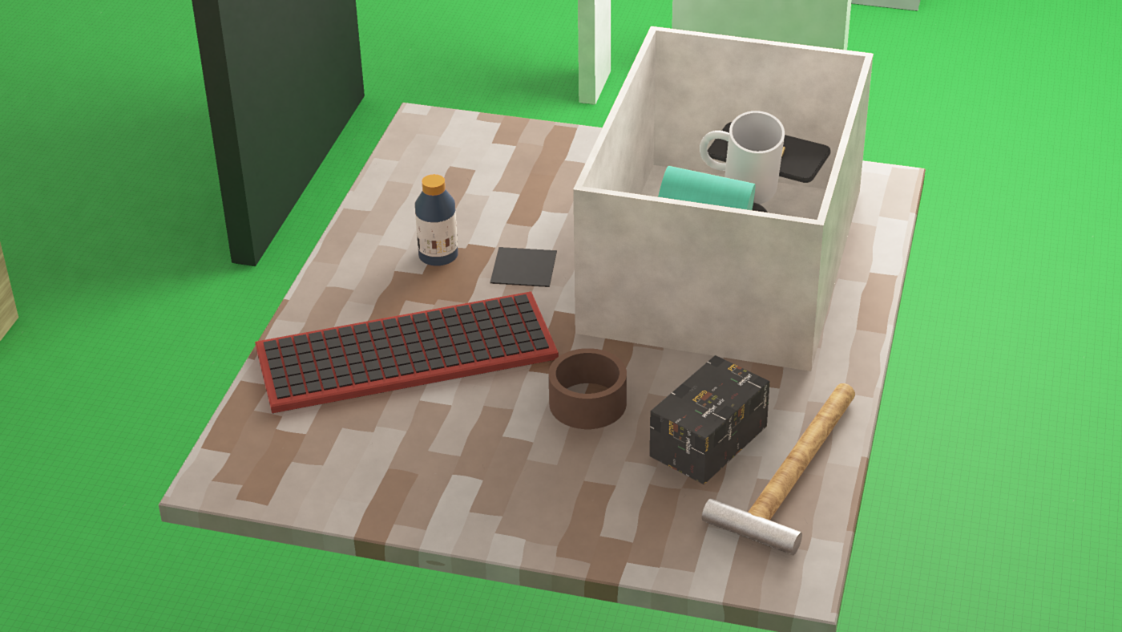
Between the spot at pixel (824, 158) and the box @ (708, 419), the distance is 1.6 feet.
Weighing the bottle @ (436, 222) against the hammer @ (781, 483) for camera distance, the nearer is the hammer.
The spot at pixel (765, 150) is farther from the camera than the box @ (708, 419) by 1.1 feet.
In camera coordinates, the spot at pixel (296, 407) has a depth of 7.6 feet.
The photo places the spot at pixel (401, 367) at a depth of 7.7 feet.
Checking the spot at pixel (274, 302) against the spot at pixel (428, 186), the one with less depth is the spot at pixel (428, 186).
From the lens, the spot at pixel (824, 158) is about 8.3 feet away.
From the viewpoint of this photo, the spot at pixel (678, 84) is 8.6 feet away.
